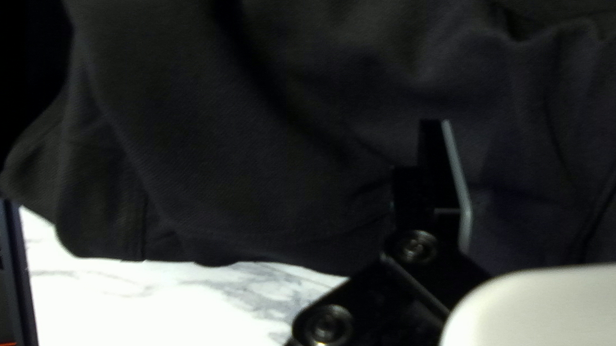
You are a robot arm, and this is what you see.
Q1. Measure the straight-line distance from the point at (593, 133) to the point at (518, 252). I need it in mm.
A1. 47 millimeters

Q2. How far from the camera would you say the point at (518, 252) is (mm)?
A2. 187 millimeters

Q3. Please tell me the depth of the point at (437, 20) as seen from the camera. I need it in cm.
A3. 16.8 centimeters

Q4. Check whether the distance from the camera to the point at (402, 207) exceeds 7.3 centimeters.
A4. yep

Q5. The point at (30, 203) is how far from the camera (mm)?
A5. 233 millimeters

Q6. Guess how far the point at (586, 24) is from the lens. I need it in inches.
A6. 6.0 inches

